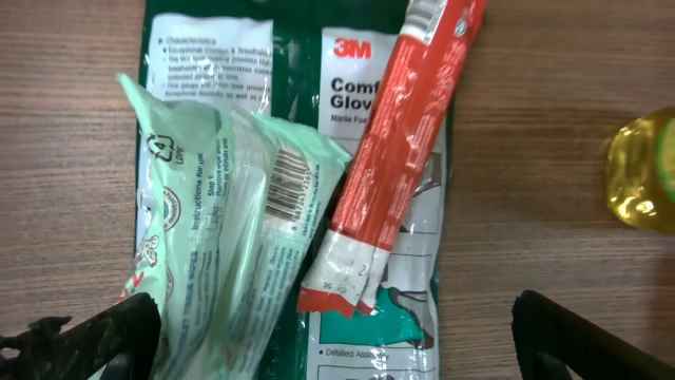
Operator: How far ahead of the fingertips, along the gripper's axis, is the crinkled pale green packet in cm?
Robot: 3.1
Operator: You're trying to reach the crinkled pale green packet. Move left or right?
Robot: left
Operator: How much should the hand move up or down, in its own frame, to line up with the crinkled pale green packet in cm? Use signs: + is up.
Robot: +3.0
